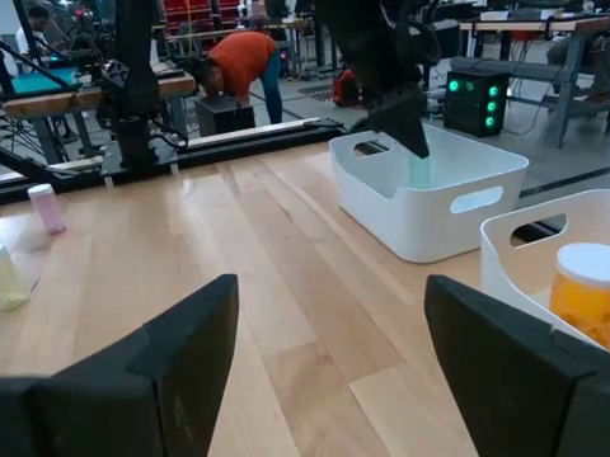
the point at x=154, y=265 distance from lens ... 43.8 cm.
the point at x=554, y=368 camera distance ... 6.1 cm.
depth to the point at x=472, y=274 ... 38.3 cm.
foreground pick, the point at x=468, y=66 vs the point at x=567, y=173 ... The point at x=567, y=173.
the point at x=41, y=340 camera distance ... 34.1 cm.
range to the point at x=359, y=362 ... 29.9 cm.
